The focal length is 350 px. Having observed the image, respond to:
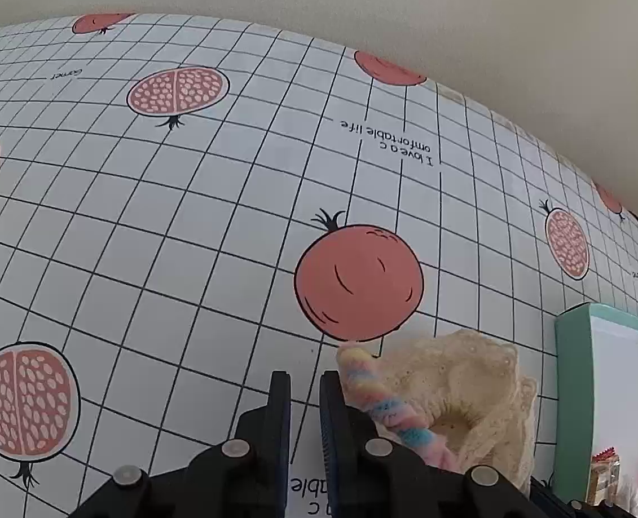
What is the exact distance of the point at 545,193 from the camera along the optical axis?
0.255m

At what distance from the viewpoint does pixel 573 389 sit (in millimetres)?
162

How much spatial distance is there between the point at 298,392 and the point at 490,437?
3.49 inches

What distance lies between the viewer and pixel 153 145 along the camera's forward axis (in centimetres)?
18.3

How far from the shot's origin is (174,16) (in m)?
0.253

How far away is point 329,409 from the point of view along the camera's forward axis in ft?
0.309

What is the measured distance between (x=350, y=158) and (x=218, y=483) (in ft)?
0.623

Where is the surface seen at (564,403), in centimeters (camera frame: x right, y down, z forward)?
(15.9, 8.6, 16.6)

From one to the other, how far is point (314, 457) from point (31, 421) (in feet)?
0.445

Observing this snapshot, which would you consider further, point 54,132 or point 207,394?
point 54,132

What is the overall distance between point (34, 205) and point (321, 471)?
0.694 feet

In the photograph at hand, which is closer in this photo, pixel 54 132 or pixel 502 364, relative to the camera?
pixel 502 364

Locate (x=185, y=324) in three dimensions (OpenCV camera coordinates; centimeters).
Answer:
(-6.0, 2.9, 14.5)

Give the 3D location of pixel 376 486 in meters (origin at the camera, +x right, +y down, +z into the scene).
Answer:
(0.014, 0.052, 0.067)

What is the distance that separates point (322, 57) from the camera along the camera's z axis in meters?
0.255

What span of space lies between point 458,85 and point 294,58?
0.187 metres

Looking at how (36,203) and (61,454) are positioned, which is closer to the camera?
(61,454)

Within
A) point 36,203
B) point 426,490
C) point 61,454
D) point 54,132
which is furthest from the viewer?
point 54,132

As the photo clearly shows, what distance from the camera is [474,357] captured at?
0.142 m

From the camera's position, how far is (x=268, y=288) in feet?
0.531

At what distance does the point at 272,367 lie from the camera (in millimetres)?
146

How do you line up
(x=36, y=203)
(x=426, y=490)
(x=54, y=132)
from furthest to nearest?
(x=54, y=132) → (x=36, y=203) → (x=426, y=490)

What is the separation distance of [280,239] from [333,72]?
16.2 centimetres
